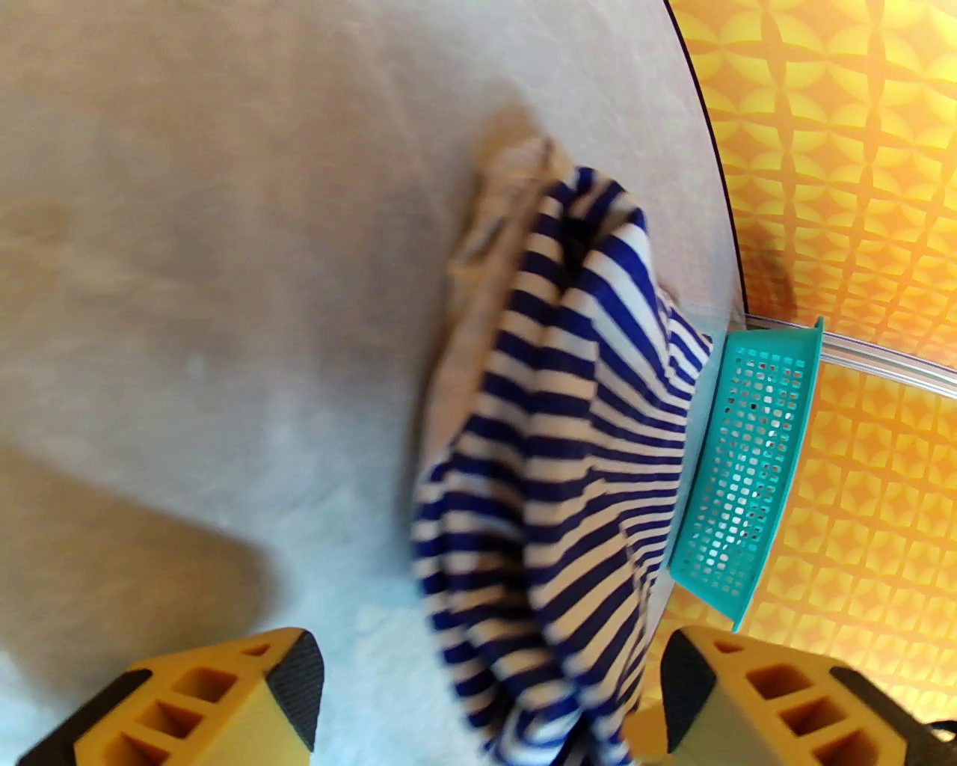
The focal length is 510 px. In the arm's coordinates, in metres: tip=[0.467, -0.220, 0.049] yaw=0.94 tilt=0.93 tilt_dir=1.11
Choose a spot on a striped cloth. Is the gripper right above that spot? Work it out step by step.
Striped cloth: at (546, 506)
Where the gripper would land: (335, 561)
Offset right in the image ≈ 0.026 m
Offset up in the image ≈ 0.019 m
Image right, in the arm's axes = (cos(yaw), sin(yaw)) = (cos(0.94), sin(0.94)) = (0.590, 0.808)
Image up, in the arm's axes = (-sin(yaw), cos(yaw)) = (-0.808, 0.590)
Move = offset right · image right + offset up · image up = 0.026 · (0.590, 0.808) + 0.019 · (-0.808, 0.590) = (0.000, 0.032) m
New position = tip + move = (0.467, -0.220) + (0.000, 0.032) = (0.467, -0.188) m
Distance to move = √(0.000² + 0.032²) = 0.032 m
Lined up (within 0.02 m)? 0.032 ≥ 0.02, so no
